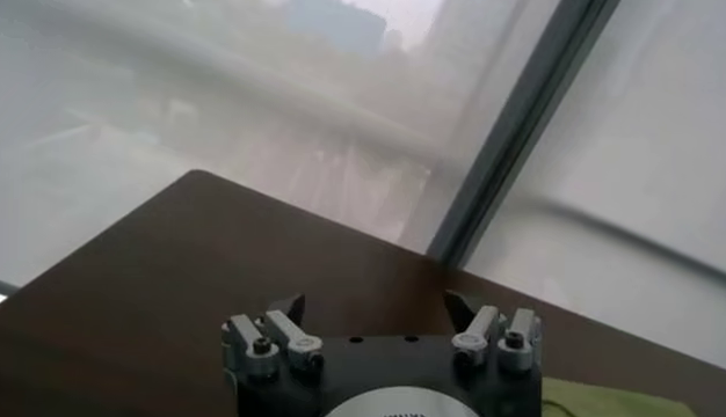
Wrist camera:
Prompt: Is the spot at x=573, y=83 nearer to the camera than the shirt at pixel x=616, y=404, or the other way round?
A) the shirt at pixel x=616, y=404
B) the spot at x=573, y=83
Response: A) the shirt at pixel x=616, y=404

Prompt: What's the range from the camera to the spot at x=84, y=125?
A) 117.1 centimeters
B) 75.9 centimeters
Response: B) 75.9 centimeters

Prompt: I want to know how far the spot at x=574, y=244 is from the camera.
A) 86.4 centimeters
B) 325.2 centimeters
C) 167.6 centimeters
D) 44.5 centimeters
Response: A) 86.4 centimeters

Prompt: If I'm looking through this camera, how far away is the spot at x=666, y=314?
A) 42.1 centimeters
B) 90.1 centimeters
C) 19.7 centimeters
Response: B) 90.1 centimeters

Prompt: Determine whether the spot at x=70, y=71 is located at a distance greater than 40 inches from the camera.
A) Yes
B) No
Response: B) No

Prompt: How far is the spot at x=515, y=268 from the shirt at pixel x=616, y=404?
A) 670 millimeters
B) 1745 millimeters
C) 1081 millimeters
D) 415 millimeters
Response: D) 415 millimeters

